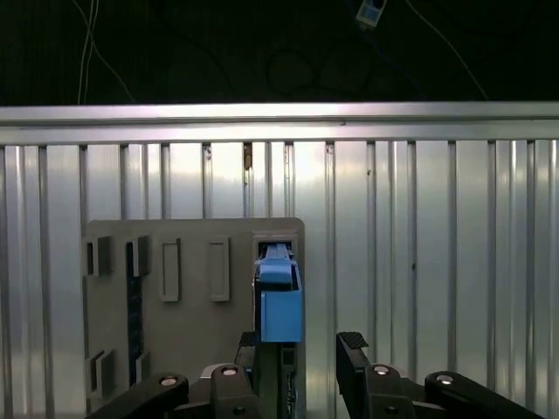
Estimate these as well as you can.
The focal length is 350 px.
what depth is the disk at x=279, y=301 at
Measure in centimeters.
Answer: 17.7 centimeters or so.
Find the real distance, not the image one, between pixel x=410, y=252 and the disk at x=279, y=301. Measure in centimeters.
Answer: Around 21.3 centimeters, point to point.
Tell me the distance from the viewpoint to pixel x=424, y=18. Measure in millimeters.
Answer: 1163 millimeters from the camera.
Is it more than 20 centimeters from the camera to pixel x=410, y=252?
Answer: Yes.
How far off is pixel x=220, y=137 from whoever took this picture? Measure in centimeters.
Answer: Looks like 33.7 centimeters.
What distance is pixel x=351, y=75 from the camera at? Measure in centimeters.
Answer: Maybe 115.8 centimeters.
